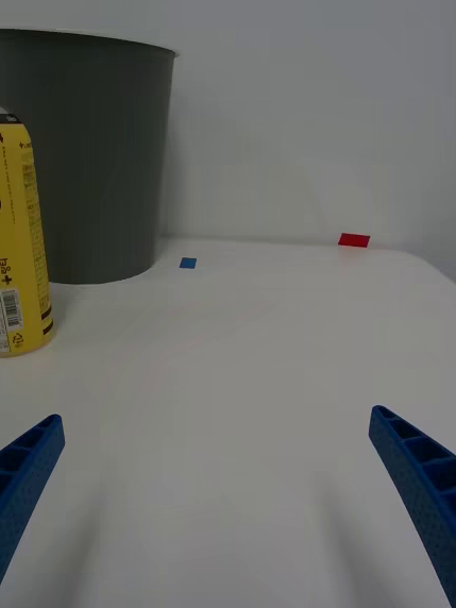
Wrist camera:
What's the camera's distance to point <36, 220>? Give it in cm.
29.3 cm
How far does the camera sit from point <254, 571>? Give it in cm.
18.1 cm
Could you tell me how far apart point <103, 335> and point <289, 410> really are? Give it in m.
0.167 m
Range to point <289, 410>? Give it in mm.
280 mm
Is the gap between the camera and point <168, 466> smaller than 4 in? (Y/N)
N
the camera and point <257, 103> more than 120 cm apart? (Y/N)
N
